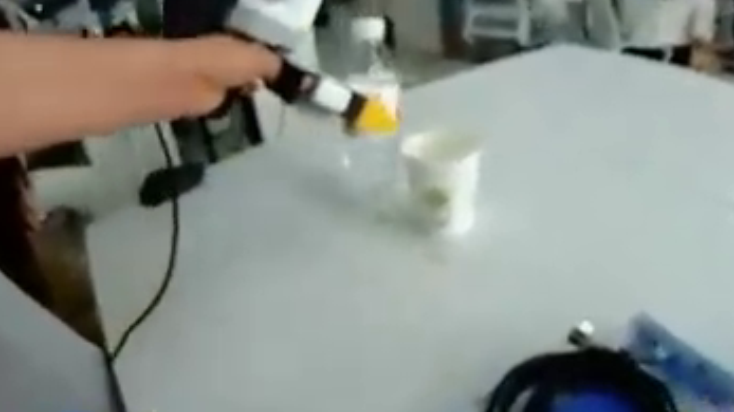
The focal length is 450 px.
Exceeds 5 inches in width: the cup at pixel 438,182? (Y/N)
N
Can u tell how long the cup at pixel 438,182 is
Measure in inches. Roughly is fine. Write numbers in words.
four inches
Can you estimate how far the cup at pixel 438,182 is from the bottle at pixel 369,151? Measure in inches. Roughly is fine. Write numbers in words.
three inches
